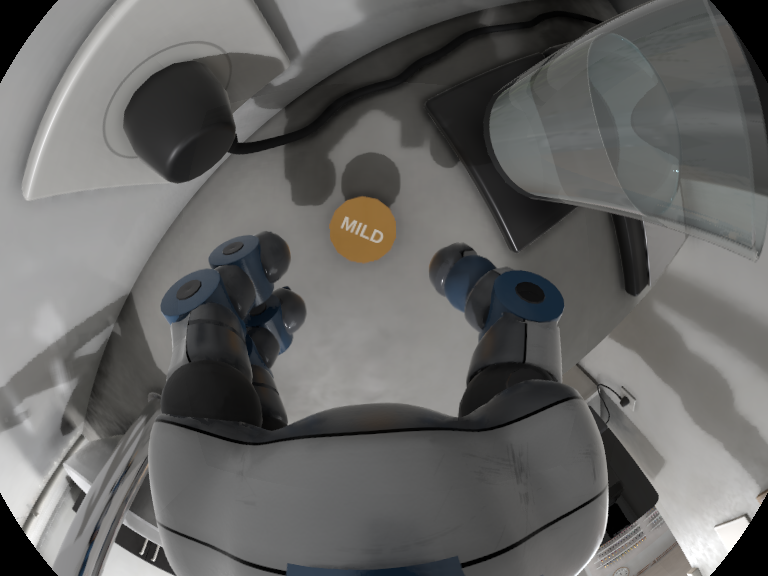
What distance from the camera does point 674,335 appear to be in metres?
0.296

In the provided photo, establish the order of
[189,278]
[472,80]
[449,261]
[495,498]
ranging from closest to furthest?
[495,498] < [189,278] < [449,261] < [472,80]

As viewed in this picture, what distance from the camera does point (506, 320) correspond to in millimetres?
70

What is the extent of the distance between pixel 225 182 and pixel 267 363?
128 millimetres

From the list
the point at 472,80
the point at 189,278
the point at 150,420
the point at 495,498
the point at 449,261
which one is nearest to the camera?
the point at 495,498

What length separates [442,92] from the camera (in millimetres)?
128

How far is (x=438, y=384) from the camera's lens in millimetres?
215

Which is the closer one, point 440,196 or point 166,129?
point 166,129

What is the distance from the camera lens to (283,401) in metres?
0.211

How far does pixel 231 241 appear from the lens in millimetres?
90

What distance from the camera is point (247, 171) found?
0.475 feet

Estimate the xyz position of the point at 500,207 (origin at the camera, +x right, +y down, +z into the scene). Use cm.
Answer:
(7.6, -5.2, 15.4)

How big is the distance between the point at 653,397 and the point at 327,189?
93.5 centimetres

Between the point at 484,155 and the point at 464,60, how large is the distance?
0.248 feet

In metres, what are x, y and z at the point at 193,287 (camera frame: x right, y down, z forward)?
(-0.058, 0.000, 0.065)

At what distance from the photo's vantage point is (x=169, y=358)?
0.622ft

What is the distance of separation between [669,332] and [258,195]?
724mm

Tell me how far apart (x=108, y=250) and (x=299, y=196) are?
0.131 m

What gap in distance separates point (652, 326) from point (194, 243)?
790mm

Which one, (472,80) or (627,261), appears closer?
(472,80)

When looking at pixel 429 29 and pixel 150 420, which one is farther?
pixel 150 420

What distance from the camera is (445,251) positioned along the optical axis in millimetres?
104

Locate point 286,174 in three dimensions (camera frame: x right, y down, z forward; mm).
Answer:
(-62, -72, 149)
